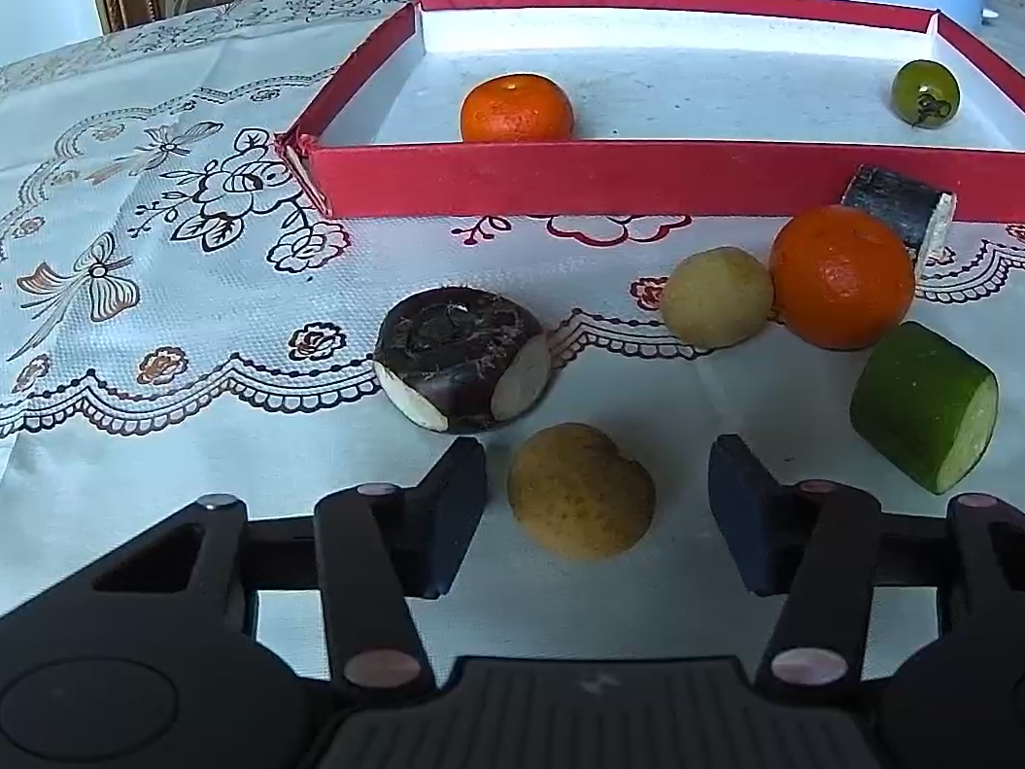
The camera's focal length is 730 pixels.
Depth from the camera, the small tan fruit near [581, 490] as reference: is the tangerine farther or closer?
farther
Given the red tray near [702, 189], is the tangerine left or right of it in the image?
left
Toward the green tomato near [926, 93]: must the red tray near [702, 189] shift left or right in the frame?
right
